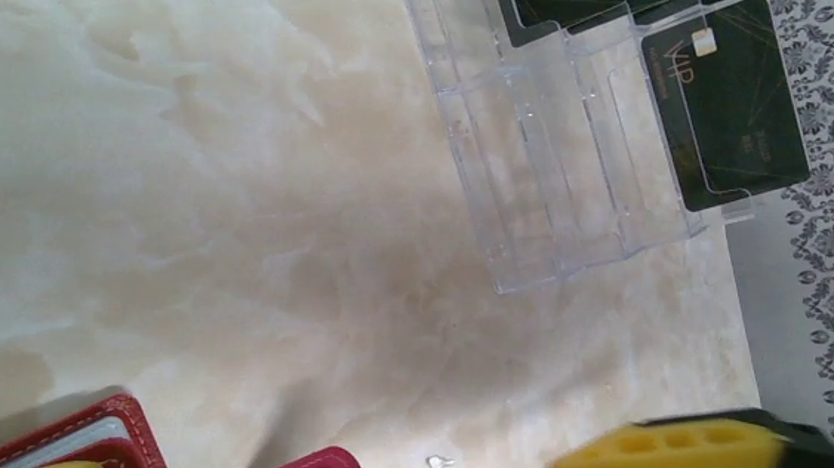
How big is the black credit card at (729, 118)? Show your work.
Physical size ≈ 8.2 cm
Edges: (703, 21), (750, 192)
Size in the image = √((750 - 703)² + (192 - 21)²) = 177 px
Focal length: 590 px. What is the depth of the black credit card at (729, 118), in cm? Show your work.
Depth = focal length · physical size / size in the image = 590 · 8.2 / 177 = 27.3 cm
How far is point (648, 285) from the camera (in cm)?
40.6
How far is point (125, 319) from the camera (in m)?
0.16
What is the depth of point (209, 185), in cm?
18.6
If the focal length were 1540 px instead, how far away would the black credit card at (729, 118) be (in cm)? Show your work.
Depth = focal length · physical size / size in the image = 1540 · 8.2 / 177 = 71.3 cm
